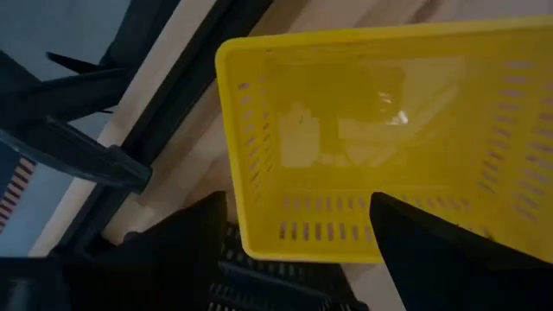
From the fingertips, how far forward (along the gripper axis) is the loose yellow basket at column 389, row 130? Roughly is fine.
Answer: 7 centimetres
Can you confirm the loose yellow basket at column 389, row 130 lies to the right of the end effector? Reply YES or NO.
Answer: YES
